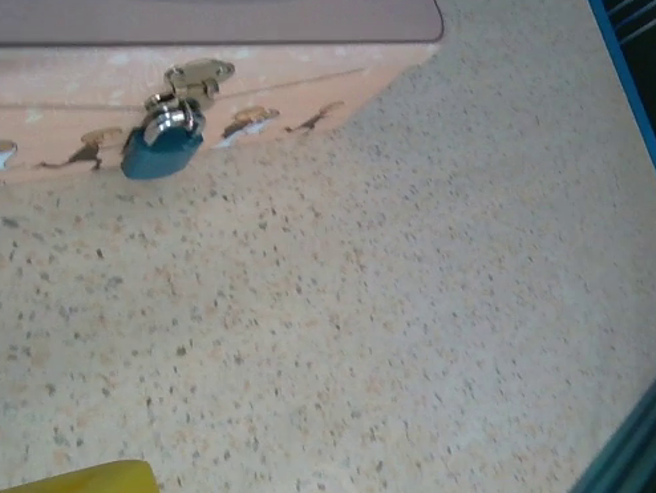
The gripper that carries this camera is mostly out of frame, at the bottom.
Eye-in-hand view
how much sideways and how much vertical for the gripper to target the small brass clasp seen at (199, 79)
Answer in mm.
68 left, 61 up

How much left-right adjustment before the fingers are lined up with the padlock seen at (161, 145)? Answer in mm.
90 left

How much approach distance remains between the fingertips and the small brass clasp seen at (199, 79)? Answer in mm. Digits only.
108

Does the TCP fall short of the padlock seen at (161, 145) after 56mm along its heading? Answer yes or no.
Yes

